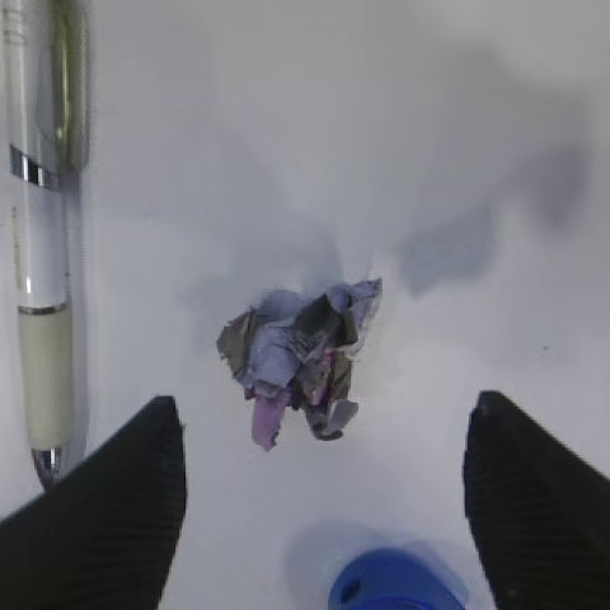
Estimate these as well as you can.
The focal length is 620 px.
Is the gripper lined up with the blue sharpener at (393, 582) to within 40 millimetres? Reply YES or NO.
NO
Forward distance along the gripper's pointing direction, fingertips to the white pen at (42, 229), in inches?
Something like 2.0 inches.
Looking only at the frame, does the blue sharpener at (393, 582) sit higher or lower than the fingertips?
The blue sharpener at (393, 582) is lower in the frame.
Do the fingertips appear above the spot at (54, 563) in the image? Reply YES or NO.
YES.
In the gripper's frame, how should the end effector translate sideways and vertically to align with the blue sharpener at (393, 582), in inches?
Go 0.8 inches right and 3.0 inches down.
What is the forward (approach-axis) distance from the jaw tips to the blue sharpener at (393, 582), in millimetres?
Around 24 millimetres forward.
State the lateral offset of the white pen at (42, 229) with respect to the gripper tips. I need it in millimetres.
Maybe 69 millimetres left.
